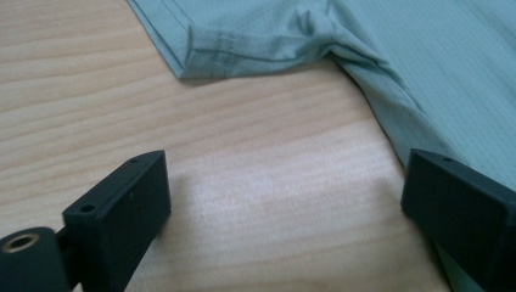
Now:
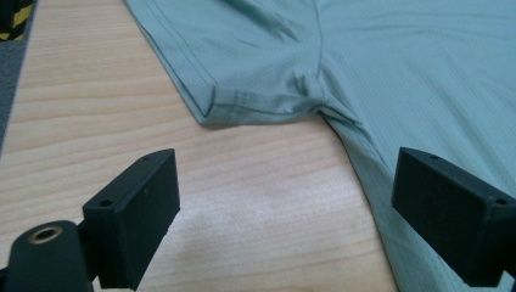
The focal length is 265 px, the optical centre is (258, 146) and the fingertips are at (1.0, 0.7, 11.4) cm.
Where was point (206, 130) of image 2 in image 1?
[187, 87]
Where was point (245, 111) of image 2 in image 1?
[233, 58]
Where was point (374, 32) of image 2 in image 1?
out of view
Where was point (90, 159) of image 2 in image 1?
[46, 129]
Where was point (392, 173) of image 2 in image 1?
[432, 126]
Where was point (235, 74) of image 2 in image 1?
[222, 17]
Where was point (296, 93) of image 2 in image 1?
[299, 34]
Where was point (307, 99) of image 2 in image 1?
[313, 37]
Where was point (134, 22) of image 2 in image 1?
out of view
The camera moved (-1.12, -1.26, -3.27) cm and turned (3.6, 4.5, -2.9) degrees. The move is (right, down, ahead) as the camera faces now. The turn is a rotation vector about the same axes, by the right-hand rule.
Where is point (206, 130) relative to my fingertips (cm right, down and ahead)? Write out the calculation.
Match in image 1: (187, 87)
Lens distortion: small
With the camera's turn undone = (187, 87) rotated by (-3.6, -4.5, 2.9) degrees = (168, 99)
Disparity in x = 168 − 206 = -38 px
Pixels from centre = 168 − 258 = -90 px
Depth = (focal length × move right − pixels from centre × move ahead) ÷ disparity = (265 × (-1.12) − (-90) × (-3.27)) ÷ (-38) = (-296.8 − 294.3) ÷ (-38) = -591.1 ÷ (-38) = 15.6 cm
Right of the camera = (x − centre x) × depth ÷ focal length = (206 − 258) × 15.6 ÷ 265 = -3.1 cm
Down from the camera = (y − centre y) × depth ÷ focal length = (130 − 146) × 15.6 ÷ 265 = -0.9 cm
Offset = (right, down, depth) − fingertips = (-3.1, -0.9, 15.6) − (1.0, 0.7, 11.4) = (-4.1, -1.6, 4.2) cm
Between the fingers? no
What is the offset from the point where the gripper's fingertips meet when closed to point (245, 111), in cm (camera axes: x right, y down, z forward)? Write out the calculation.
Match in image 1: (233, 58)
Lens distortion: small
With the camera's turn undone = (233, 58) rotated by (-3.6, -4.5, 2.9) degrees = (217, 74)
Disparity in y = 74 − 111 = -37 px
Pixels from centre = 74 − 146 = -72 px
Depth = (focal length × move down − pixels from centre × move ahead) ÷ disparity = (265 × (-1.26) − (-72) × (-3.27)) ÷ (-37) = (-333.9 − 235.44) ÷ (-37) = -569.34 ÷ (-37) = 15.4 cm
Right of the camera = (x − centre x) × depth ÷ focal length = (245 − 258) × 15.4 ÷ 265 = -0.8 cm
Down from the camera = (y − centre y) × depth ÷ focal length = (111 − 146) × 15.4 ÷ 265 = -2.0 cm
Offset = (right, down, depth) − fingertips = (-0.8, -2.0, 15.4) − (1.0, 0.7, 11.4) = (-1.8, -2.7, 4.0) cm
Between the fingers? no
